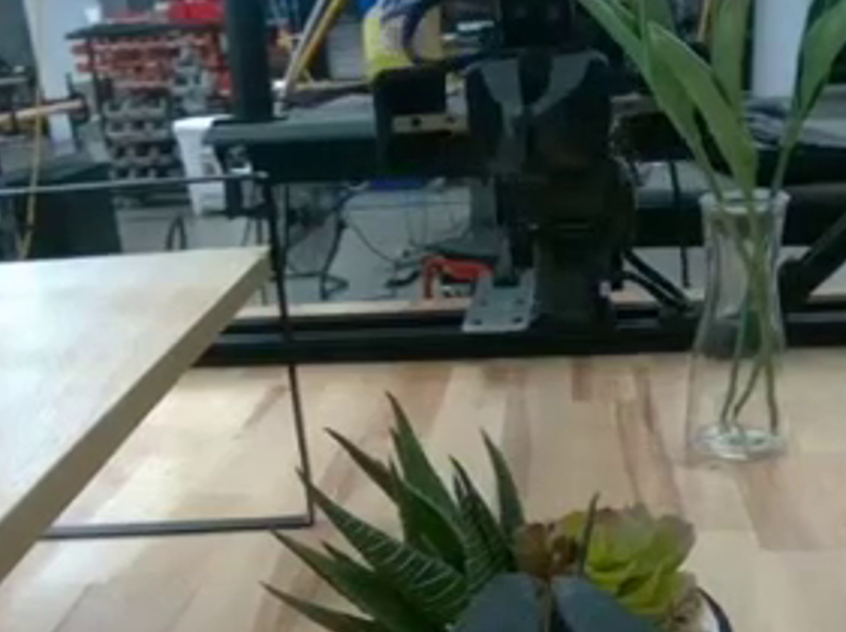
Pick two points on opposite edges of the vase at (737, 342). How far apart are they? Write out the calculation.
Real span ≈ 15.6 cm
Edge pixels: (737, 191), (737, 461)
Span in pixels = 461 − 191 = 270 px
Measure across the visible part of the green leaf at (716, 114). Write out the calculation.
Real span ≈ 9.0 cm
Edge pixels: (651, 26), (754, 166)
Span in pixels = √((754 − 651)² + (166 − 26)²) = 174 px
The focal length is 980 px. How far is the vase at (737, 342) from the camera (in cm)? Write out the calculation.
Depth = focal length × real span / span in pixels = 980 × 15.6 / 270 = 56.6 cm
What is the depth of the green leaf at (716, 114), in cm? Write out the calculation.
Depth = focal length × real span / span in pixels = 980 × 9.0 / 174 = 50.7 cm
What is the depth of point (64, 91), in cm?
388.2
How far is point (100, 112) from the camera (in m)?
3.744
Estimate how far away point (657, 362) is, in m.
0.742
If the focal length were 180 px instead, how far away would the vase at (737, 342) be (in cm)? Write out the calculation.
Depth = focal length × real span / span in pixels = 180 × 15.6 / 270 = 10.4 cm
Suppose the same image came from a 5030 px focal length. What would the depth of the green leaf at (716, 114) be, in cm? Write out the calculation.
Depth = focal length × real span / span in pixels = 5030 × 9.0 / 174 = 260.2 cm
